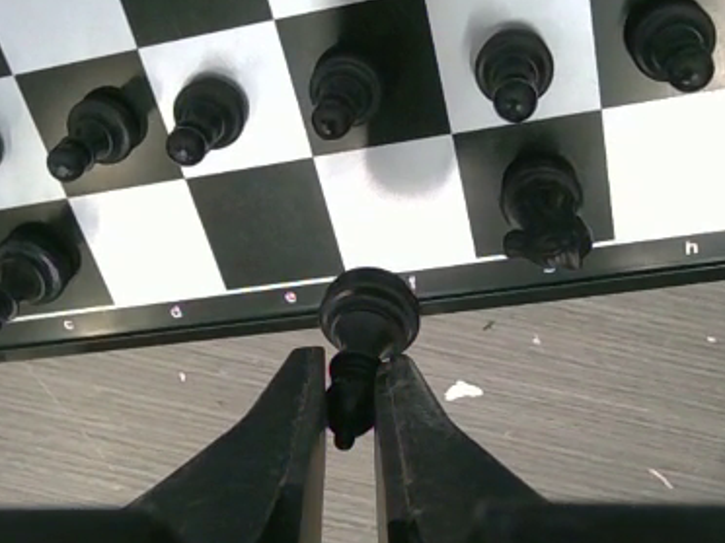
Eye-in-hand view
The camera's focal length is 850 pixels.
**Is it the point at [178, 269] or the point at [228, 10] that's farther from the camera?**
the point at [178, 269]

**I want the one farther from the camera, the point at [349, 150] or the point at [293, 341].**
the point at [293, 341]

**What's the depth to the point at [544, 468]?**
approximately 251mm

**How much distance separates the camera from the point at [542, 53]?**
approximately 165mm

**Can you tell how far the point at [252, 49] is from the camera?**
approximately 178mm

